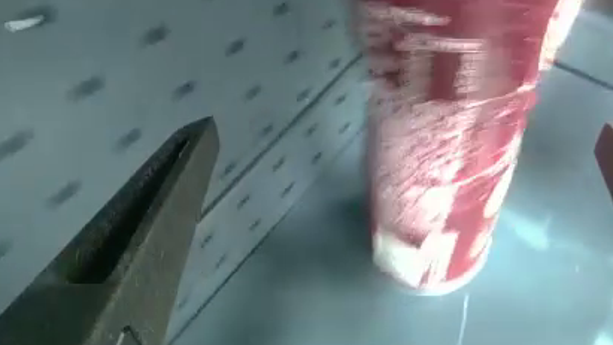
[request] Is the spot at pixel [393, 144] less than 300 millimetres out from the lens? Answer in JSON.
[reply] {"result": true}
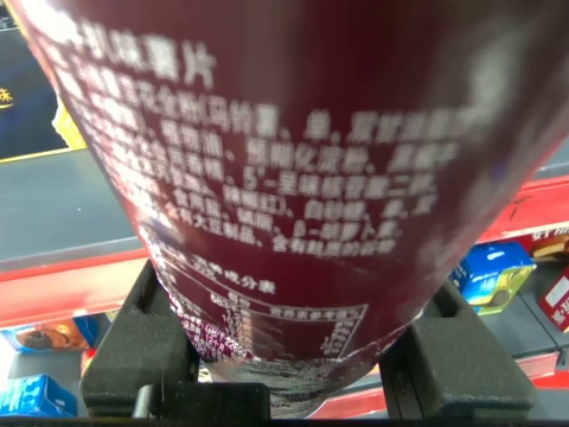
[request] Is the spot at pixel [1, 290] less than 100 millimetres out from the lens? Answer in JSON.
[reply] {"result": false}
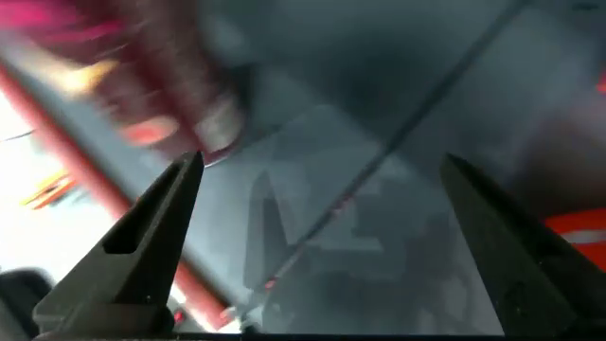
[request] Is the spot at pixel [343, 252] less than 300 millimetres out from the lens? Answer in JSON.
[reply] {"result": true}
